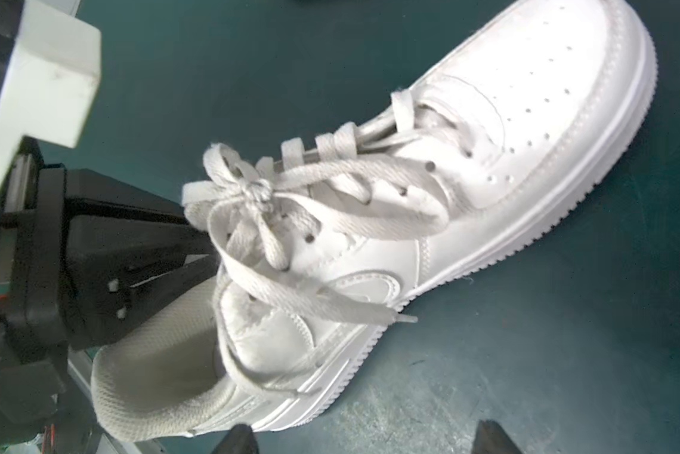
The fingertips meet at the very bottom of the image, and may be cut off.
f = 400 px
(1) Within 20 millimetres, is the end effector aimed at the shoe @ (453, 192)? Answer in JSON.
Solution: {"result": false}
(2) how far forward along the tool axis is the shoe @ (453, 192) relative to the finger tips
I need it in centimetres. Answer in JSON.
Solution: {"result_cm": 9.0}
